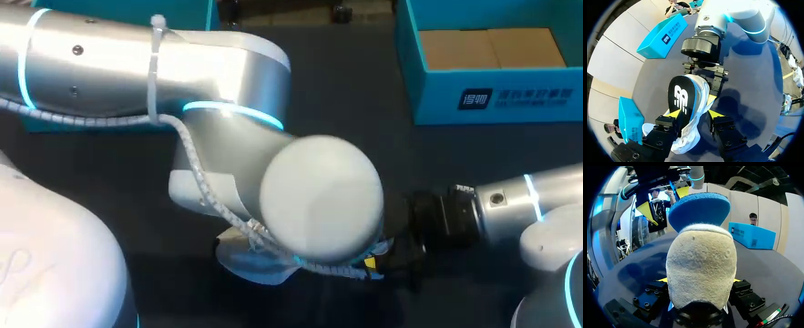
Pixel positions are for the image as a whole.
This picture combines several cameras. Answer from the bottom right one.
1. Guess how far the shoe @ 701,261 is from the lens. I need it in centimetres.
About 5.6 centimetres.
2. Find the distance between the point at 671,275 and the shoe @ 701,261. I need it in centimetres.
About 3.1 centimetres, straight-line.
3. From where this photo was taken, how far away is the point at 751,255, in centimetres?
I'd say 26.7 centimetres.
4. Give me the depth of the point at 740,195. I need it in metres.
About 1.297 metres from the camera.
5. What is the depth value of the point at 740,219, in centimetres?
It's roughly 151.9 centimetres from the lens.
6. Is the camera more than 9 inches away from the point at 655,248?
Yes.
